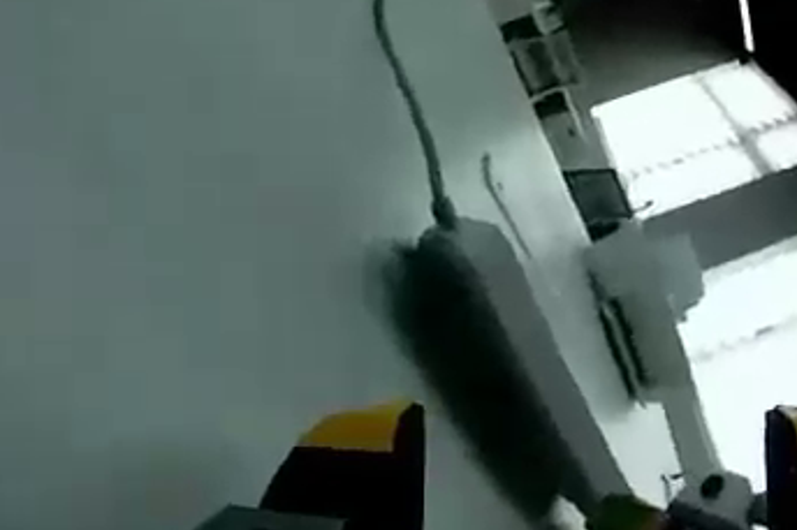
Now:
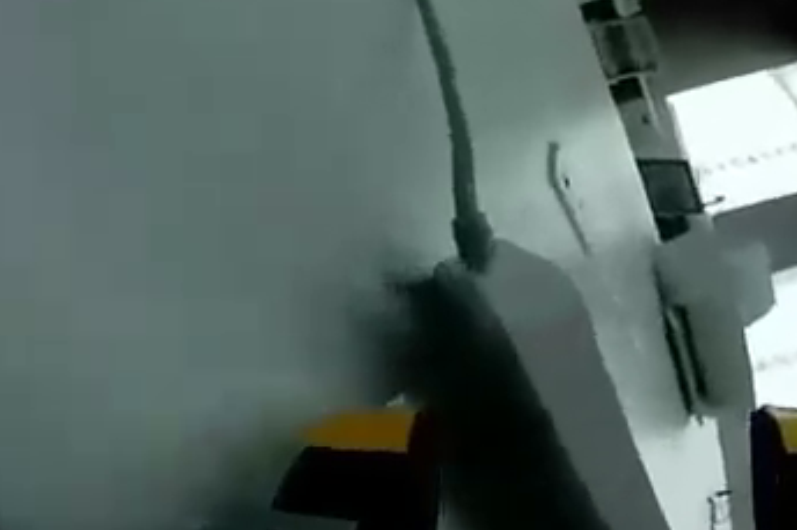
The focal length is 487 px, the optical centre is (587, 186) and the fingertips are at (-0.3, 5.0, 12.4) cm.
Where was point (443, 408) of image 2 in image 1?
[428, 365]
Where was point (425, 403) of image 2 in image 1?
[411, 364]
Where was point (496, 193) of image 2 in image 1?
[452, 186]
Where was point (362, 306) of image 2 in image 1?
[348, 281]
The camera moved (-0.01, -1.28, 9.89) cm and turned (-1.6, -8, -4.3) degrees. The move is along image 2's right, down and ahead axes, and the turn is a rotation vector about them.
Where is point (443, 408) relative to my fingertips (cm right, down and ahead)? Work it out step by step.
In image 1: (428, 365)
Lens distortion: too large to triangulate
Depth ≈ 15.8 cm
Right of the camera ≈ -5.2 cm
Down from the camera ≈ 8.0 cm
From the fingertips = (right, down, depth) − fingertips = (-5.2, 8.0, 15.8) − (-0.3, 5.0, 12.4) = (-4.9, 3.0, 3.4) cm
If I closed now, would that point be between the fingertips? no
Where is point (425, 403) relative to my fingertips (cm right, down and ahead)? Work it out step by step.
In image 1: (411, 364)
Lens distortion: too large to triangulate
Depth ≈ 14.8 cm
Right of the camera ≈ -5.6 cm
Down from the camera ≈ 7.4 cm
From the fingertips = (right, down, depth) − fingertips = (-5.6, 7.4, 14.8) − (-0.3, 5.0, 12.4) = (-5.3, 2.4, 2.4) cm
If I closed now, would that point be between the fingertips? no
